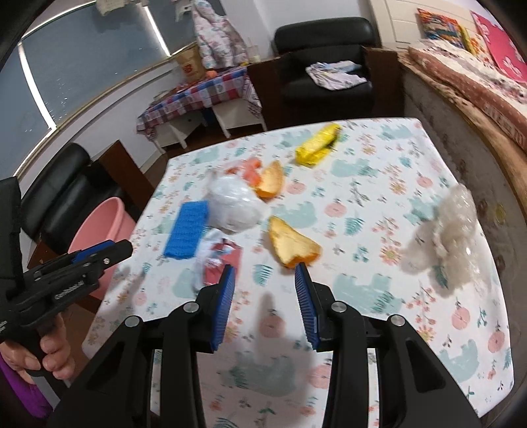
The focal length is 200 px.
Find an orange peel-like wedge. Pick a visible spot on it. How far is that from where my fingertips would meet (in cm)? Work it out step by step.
Where the fingertips would meet: at (266, 273), depth ~ 12.9 cm
Orange peel-like wedge: at (293, 249), depth ~ 18.3 cm
Forward = object depth - fingertip depth = 18.3 - 12.9 = 5.4 cm
Right of the fingertips ~ 2.6 cm
Down from the fingertips ~ -0.7 cm
Straight-line distance = sqrt(forward**2 + right**2 + down**2) = sqrt(5.4**2 + 2.6**2 + (-0.7)**2) = 6.0 cm
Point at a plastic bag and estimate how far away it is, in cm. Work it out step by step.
Position in the image: (235, 207)
Edges: (209, 202), (265, 204)
Size in the image = sqrt((265 - 209)**2 + (204 - 202)**2) = 56 px
Actual size ~ 6.3 cm
Depth = focal length * actual size / size in the image = 200 * 6.3 / 56 = 22.5 cm
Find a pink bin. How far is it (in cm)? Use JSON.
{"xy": [108, 222], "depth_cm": 39.7}
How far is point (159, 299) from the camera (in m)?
0.207
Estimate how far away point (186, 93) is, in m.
1.280
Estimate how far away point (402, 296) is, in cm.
13.3
